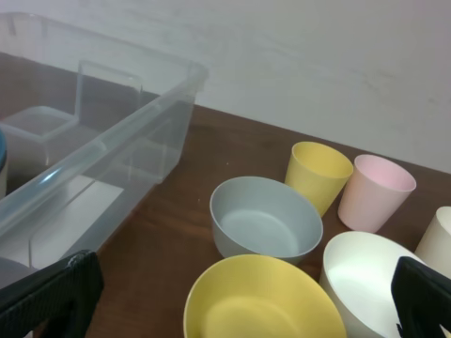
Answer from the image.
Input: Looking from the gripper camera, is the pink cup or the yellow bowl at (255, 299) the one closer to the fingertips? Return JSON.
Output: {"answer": "yellow bowl"}
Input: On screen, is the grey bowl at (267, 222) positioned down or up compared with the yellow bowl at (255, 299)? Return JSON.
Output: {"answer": "up"}
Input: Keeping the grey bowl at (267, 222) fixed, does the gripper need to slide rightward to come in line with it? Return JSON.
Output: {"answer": true}
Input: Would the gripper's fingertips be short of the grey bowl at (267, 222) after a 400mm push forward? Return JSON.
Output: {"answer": false}
